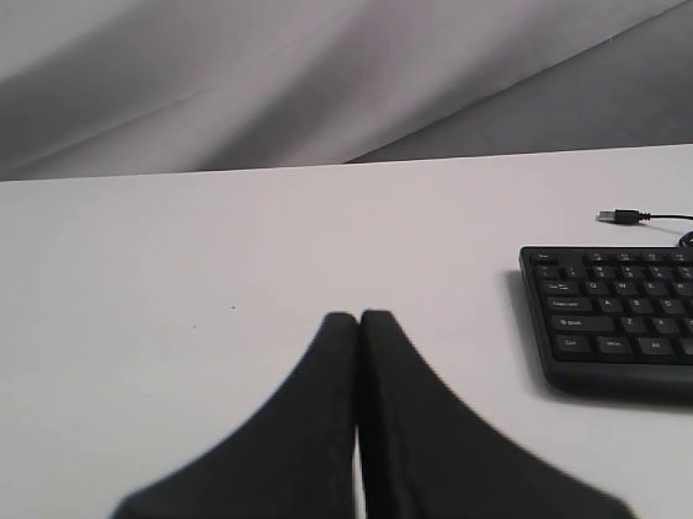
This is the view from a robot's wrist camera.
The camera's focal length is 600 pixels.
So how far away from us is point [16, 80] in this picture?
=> 727 mm
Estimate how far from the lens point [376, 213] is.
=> 550 mm
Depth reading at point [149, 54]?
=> 739 mm
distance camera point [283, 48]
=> 760 mm
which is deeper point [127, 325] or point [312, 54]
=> point [312, 54]
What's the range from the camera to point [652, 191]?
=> 552 mm
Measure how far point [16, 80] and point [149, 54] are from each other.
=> 158 mm
